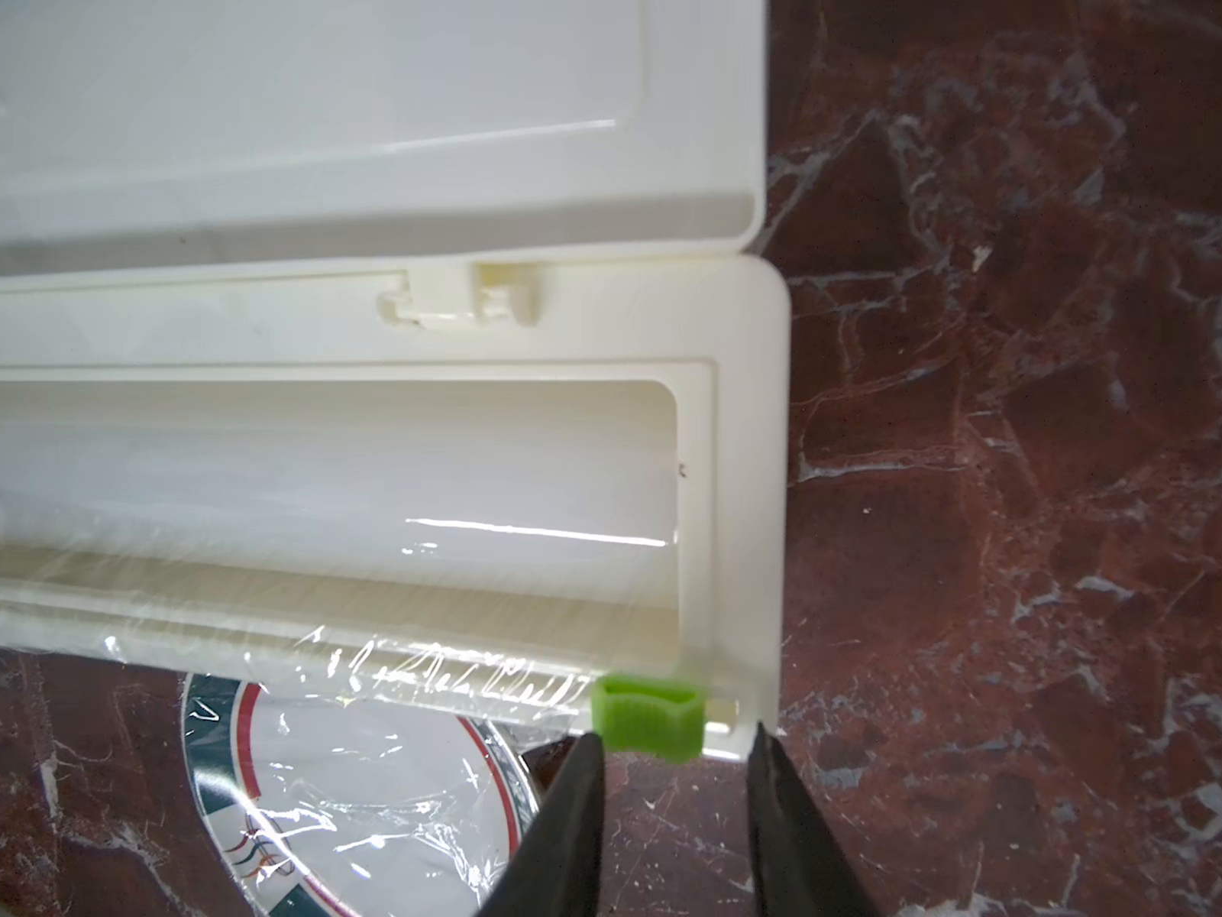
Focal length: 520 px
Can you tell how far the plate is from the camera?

Around 9.3 in

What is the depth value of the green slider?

Around 3.9 in

